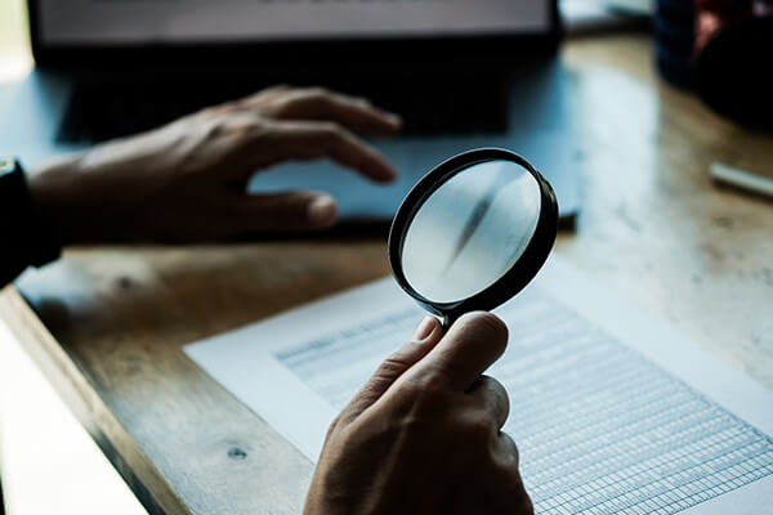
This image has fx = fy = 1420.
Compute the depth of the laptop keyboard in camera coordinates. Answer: approximately 94.1 cm
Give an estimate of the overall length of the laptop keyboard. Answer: approximately 28.6 cm
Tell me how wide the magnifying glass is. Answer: approximately 7.5 cm
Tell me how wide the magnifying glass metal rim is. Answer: approximately 7.3 cm
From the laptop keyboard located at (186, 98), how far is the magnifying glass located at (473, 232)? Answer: approximately 39.0 cm
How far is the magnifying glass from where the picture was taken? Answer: approximately 60.2 cm
